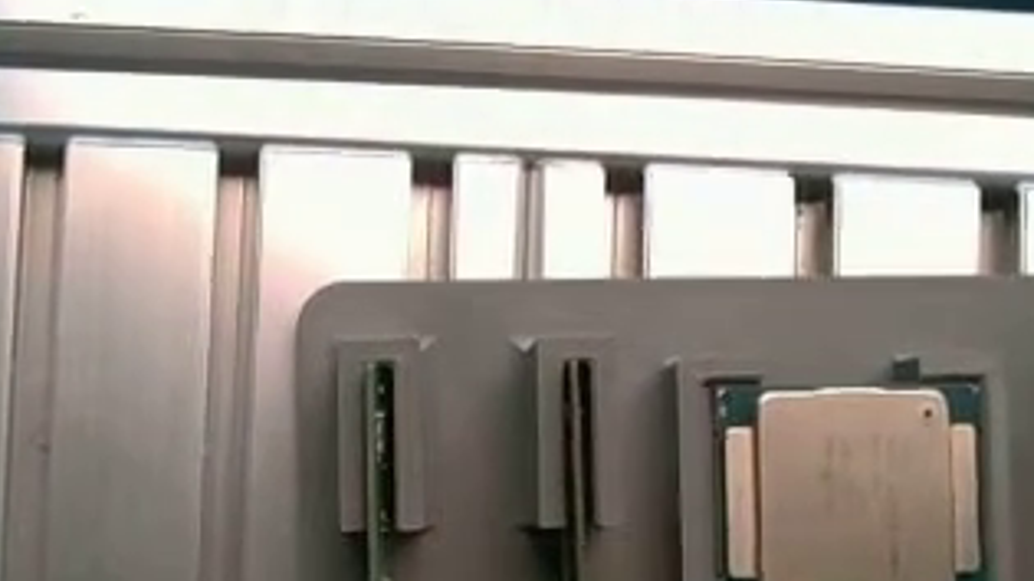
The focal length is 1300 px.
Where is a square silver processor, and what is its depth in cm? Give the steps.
Location: (851, 464)
Edge pixels: (758, 506), (954, 498)
Apparent span = √((954 − 758)² + (506 − 498)²) = 196 px
Physical span ≈ 3.8 cm
Distance from the camera = focal length × physical span / apparent span = 1300 × 3.8 / 196 = 25.2 cm
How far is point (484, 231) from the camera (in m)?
0.266
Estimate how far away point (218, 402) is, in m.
0.262
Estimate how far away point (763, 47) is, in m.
0.270
